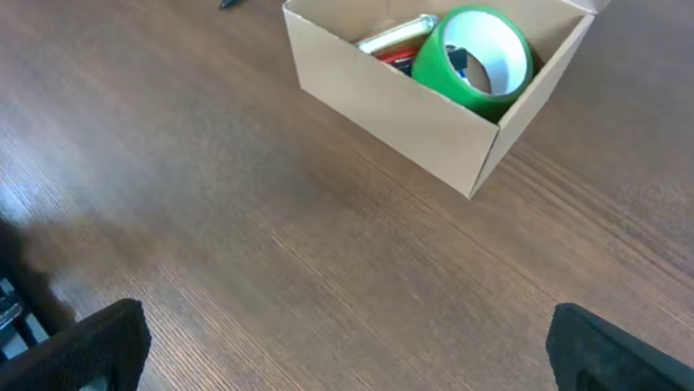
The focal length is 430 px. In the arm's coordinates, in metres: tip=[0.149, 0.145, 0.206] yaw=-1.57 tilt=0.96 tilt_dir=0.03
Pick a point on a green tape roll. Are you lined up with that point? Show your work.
Green tape roll: pixel (473, 29)
Going straight down, the gripper lands at: (363, 383)
Offset right in the picture ≈ 0.098 m
Offset up in the picture ≈ 0.272 m
Picture right, in the arm's axes = (cos(yaw), sin(yaw)) = (cos(-1.57), sin(-1.57)) = (0.001, -1.000)
Picture up, in the arm's axes = (-sin(yaw), cos(yaw)) = (1.000, 0.001)
Move = offset right · picture right + offset up · picture up = 0.098 · (0.001, -1.000) + 0.272 · (1.000, 0.001) = (0.272, -0.098) m
Goal = tip + move = (0.149, 0.145) + (0.272, -0.098) = (0.421, 0.047) m
Length of the move = √(0.272² + (-0.098)²) = 0.289 m
Lined up (within 0.02 m)? 0.289 ≥ 0.02, so no
